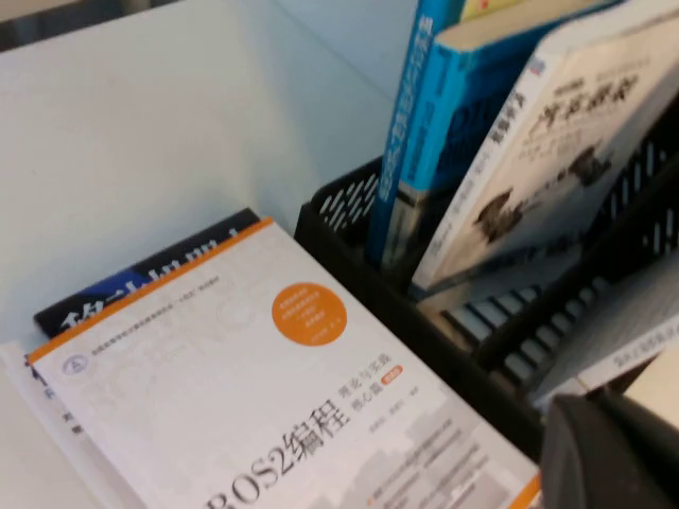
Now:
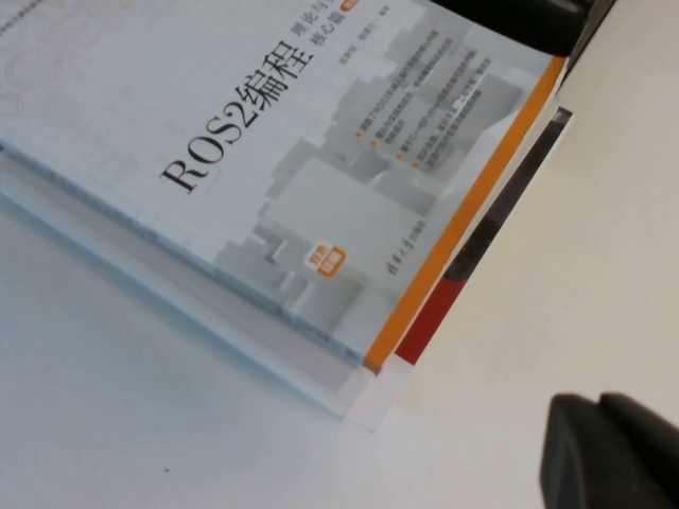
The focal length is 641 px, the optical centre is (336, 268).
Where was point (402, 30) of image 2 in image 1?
[424, 411]
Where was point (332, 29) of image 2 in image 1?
[370, 398]
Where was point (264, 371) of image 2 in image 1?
out of view
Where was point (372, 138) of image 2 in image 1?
[380, 507]
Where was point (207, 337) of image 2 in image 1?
out of view
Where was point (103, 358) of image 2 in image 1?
out of view
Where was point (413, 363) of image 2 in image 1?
out of view
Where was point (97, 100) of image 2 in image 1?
[174, 421]
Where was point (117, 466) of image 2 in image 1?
out of view
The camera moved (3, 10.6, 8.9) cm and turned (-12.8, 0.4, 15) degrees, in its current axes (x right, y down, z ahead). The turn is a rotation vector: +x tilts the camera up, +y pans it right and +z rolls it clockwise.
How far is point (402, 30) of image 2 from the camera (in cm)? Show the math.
In image 1: (424, 411)
Lens distortion: small
Without the rotation = (424, 411) rotated by (12.8, -0.4, -15) degrees = (433, 241)
Disparity in y = 241 - 30 = 211 px
Pixels from centre = 241 - 268 = -27 px
Depth = (focal length * move down - pixels from centre * move ahead) / disparity = (641 * 10.6 - (-27) * 8.9) / 211 = (6794.6 - (-240.3)) / 211 = 7034.9 / 211 = 33.3 cm
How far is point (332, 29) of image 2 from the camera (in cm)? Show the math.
In image 1: (370, 398)
Lens distortion: small
Without the rotation = (370, 398) rotated by (12.8, -0.4, -15) degrees = (378, 242)
Disparity in y = 242 - 29 = 213 px
Pixels from centre = 242 - 268 = -26 px
Depth = (focal length * move down - pixels from centre * move ahead) / disparity = (641 * 10.6 - (-26) * 8.9) / 213 = (6794.6 - (-231.4)) / 213 = 7026 / 213 = 33.0 cm
